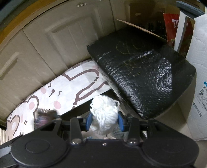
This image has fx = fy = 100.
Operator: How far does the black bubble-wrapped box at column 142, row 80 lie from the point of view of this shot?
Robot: ~226 millimetres
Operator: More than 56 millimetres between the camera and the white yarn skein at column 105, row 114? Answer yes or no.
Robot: yes
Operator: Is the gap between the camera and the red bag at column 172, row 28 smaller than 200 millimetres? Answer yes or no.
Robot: no
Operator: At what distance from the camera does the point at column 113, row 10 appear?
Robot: ~303 millimetres
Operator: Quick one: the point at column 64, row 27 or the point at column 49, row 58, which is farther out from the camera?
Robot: the point at column 49, row 58
